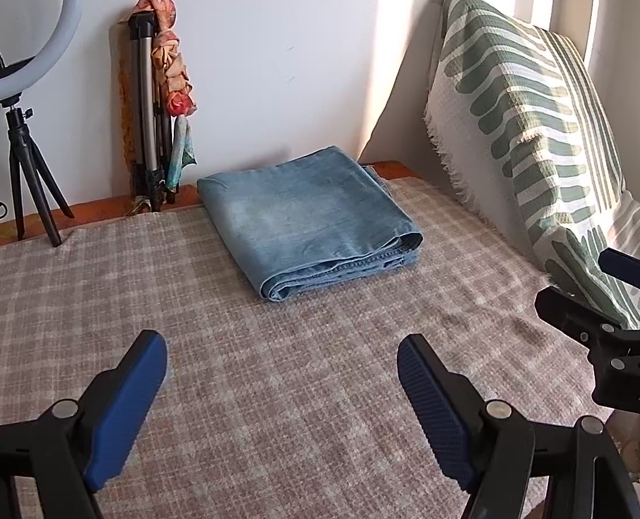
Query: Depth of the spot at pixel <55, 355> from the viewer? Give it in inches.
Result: 10.9 inches
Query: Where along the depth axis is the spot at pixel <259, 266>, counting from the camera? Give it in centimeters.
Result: 38.3 centimeters
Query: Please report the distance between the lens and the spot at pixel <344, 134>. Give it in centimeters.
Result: 66.5 centimeters
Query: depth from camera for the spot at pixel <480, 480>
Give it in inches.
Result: 2.3 inches
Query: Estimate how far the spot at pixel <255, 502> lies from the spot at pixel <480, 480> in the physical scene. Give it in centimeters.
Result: 22.8 centimeters
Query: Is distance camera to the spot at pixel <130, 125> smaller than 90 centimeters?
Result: yes
